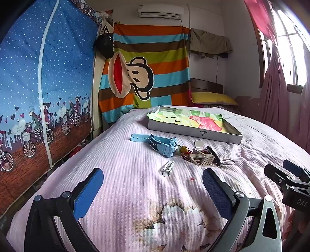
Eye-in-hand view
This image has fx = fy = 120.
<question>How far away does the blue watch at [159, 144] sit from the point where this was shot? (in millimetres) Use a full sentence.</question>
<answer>The z-distance from the camera to the blue watch at [159, 144] is 264 millimetres.</answer>
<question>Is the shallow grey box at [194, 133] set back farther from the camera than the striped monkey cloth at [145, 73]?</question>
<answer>Nope.</answer>
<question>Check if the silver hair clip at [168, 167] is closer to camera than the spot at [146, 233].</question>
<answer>Nope.</answer>
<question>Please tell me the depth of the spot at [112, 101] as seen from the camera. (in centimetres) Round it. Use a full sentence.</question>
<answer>The spot at [112, 101] appears at a camera distance of 140 centimetres.</answer>
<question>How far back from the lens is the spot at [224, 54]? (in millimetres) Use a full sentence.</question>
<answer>The camera is separated from the spot at [224, 54] by 1480 millimetres.</answer>
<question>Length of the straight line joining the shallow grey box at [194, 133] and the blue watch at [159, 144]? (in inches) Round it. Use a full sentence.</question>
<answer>Going straight from the shallow grey box at [194, 133] to the blue watch at [159, 144] covers 6 inches.</answer>
